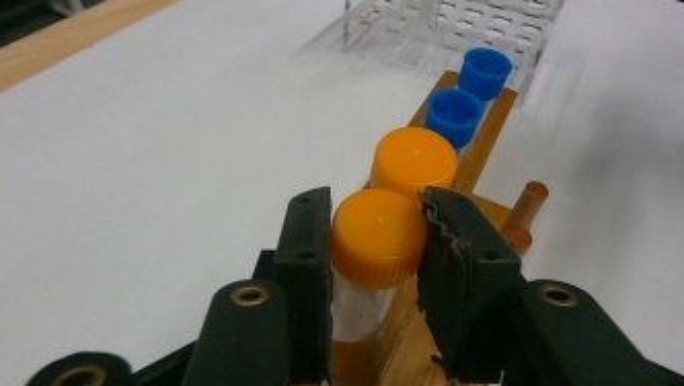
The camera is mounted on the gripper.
Q: Camera-to-surface at column 142, row 19 range?
1. 0.212 m
2. 0.451 m
3. 0.959 m
A: 2
Q: Does the gap between the lens and the surface at column 633, row 243 exceed 0.4 m?
1. No
2. Yes
A: 1
Q: How far is the surface at column 138, row 235 to the surface at column 678, row 319?
1. 0.158 m
2. 0.524 m
3. 0.288 m
4. 0.087 m
A: 3
